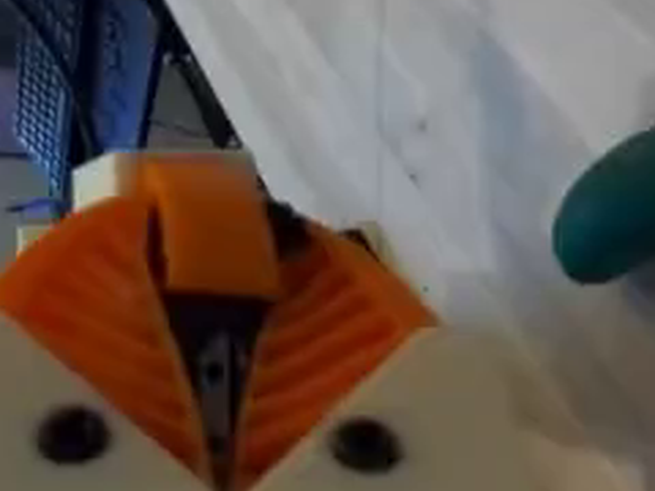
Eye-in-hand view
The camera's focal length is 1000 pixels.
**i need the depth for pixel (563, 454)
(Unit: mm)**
387

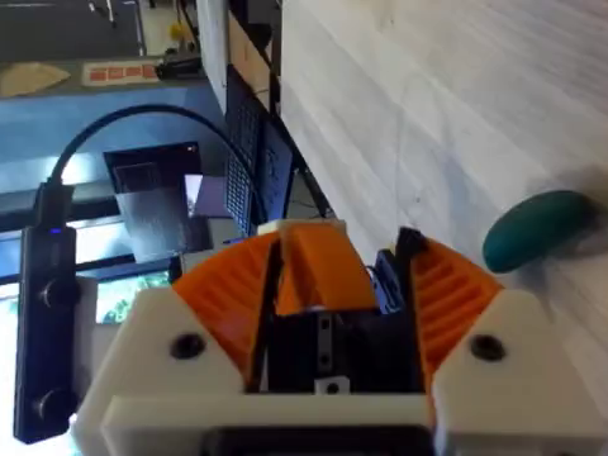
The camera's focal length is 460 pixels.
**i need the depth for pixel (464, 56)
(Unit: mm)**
320

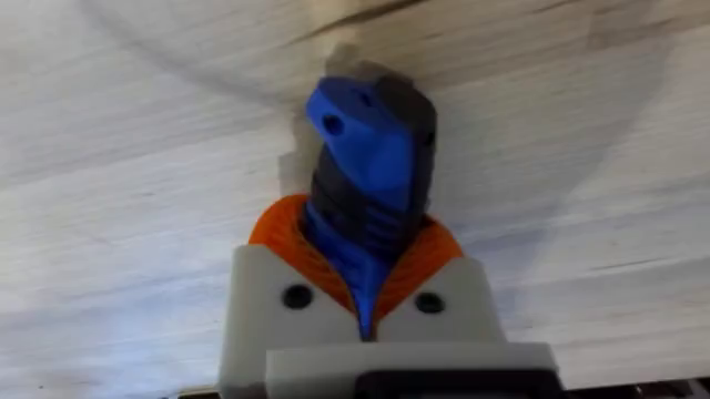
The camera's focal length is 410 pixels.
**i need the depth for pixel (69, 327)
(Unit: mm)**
277

